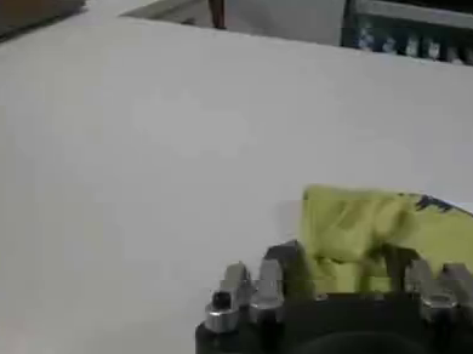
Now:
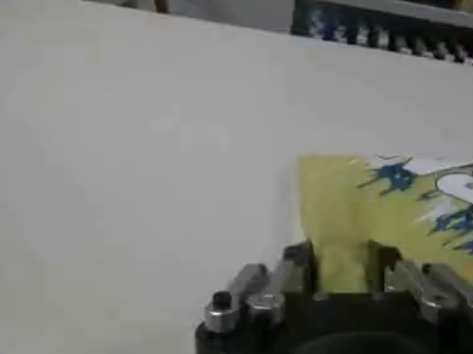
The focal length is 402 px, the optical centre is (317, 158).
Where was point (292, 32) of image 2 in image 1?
[341, 45]
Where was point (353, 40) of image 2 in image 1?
[403, 52]
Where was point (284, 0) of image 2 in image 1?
[334, 15]
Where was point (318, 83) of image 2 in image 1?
[361, 92]
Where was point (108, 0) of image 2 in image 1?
[169, 19]
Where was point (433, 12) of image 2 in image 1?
out of view
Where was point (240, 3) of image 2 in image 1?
[292, 19]
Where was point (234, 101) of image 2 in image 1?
[278, 110]
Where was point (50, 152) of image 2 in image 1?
[109, 155]
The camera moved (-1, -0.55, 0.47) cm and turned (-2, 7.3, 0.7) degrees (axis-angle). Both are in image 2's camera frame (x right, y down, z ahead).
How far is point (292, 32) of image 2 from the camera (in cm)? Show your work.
Match in image 1: (341, 45)
Lens distortion: small
Corrected for the turn = (341, 45) rotated by (2, -7.3, -0.7) degrees = (288, 30)
Parallax in x = 288 − 292 = -4 px, too small to triangulate
Estimated depth ≈ 118.2 cm
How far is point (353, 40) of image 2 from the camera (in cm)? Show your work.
Match in image 1: (403, 52)
Lens distortion: small
Corrected for the turn = (403, 52) rotated by (2, -7.3, -0.7) degrees = (350, 38)
Parallax in x = 350 − 353 = -3 px, too small to triangulate
Estimated depth ≈ 131.6 cm
